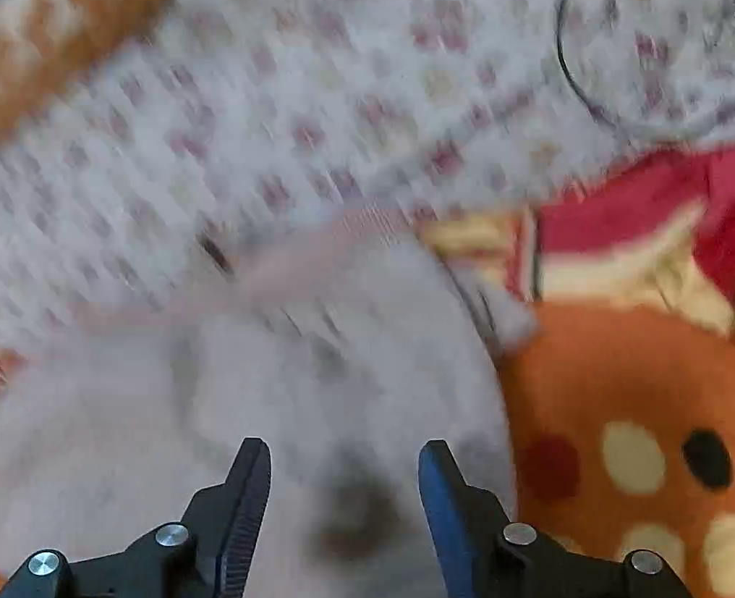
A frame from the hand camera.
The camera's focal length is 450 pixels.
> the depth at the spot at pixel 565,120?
around 32.1 centimetres
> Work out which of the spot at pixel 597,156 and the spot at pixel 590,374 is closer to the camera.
the spot at pixel 590,374
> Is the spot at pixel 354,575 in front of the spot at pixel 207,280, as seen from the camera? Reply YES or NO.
YES
